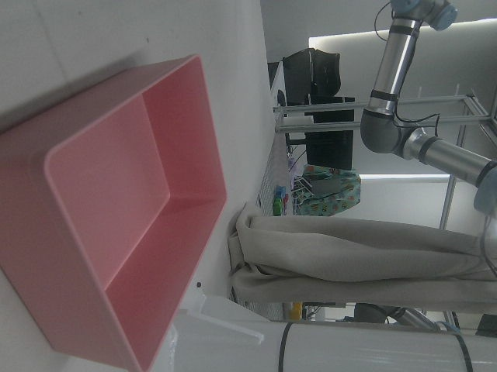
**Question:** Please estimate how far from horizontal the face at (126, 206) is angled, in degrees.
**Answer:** 0

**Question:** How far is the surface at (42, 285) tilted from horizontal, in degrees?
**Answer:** 86

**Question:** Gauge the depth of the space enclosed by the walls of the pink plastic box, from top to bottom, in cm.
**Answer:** 9.9

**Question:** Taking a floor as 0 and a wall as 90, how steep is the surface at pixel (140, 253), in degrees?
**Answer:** 88

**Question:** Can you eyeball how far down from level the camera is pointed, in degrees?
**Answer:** 14

